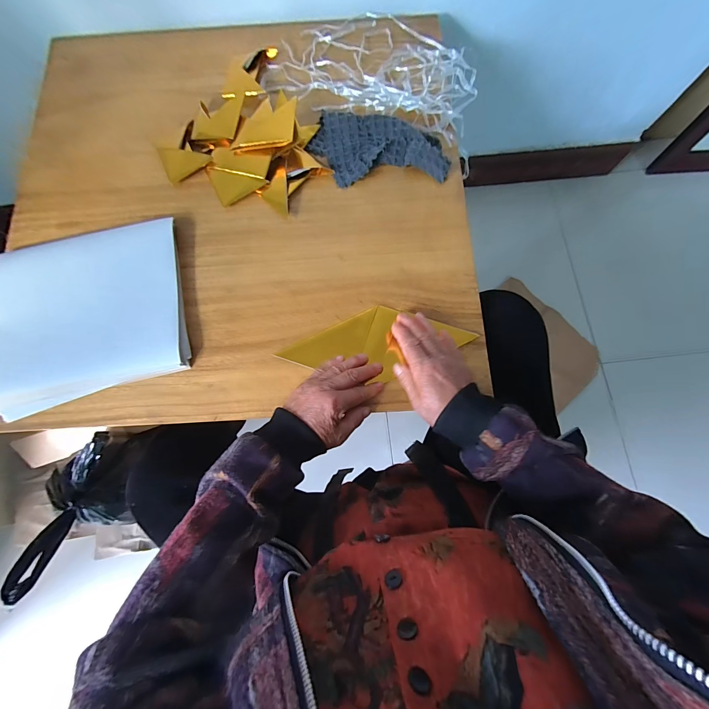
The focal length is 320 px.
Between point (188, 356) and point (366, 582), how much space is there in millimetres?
330

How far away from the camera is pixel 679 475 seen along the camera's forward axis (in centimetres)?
128.1

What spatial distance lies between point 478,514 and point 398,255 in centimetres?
33.2

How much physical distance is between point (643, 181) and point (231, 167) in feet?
3.978

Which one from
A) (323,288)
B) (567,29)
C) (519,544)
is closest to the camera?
(519,544)

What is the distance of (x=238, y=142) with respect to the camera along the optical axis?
0.460 metres

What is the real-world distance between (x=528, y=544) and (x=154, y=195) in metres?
0.615

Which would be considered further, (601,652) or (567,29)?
(567,29)

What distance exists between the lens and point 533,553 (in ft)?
0.667

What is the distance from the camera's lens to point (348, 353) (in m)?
0.421

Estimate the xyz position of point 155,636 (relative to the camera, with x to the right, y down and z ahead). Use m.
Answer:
(-0.142, 0.201, 0.229)

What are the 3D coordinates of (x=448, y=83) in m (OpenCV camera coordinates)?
(0.146, -0.421, 0.498)

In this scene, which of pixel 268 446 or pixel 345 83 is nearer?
pixel 268 446

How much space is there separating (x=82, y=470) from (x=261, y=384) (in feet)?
1.650

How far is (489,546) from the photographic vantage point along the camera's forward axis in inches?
8.95

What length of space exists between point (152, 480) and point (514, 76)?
1.086 metres

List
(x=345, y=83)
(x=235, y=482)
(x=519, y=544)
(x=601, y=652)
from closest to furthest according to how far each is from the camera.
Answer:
(x=601, y=652)
(x=519, y=544)
(x=235, y=482)
(x=345, y=83)

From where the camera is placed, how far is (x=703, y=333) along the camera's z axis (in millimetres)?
1111

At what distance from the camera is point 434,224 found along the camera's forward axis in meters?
0.454

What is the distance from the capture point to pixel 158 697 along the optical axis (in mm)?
201

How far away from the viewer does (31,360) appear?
42.4 cm

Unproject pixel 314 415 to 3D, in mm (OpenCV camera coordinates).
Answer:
(-44, 67, 351)

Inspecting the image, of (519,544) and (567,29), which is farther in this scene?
(567,29)
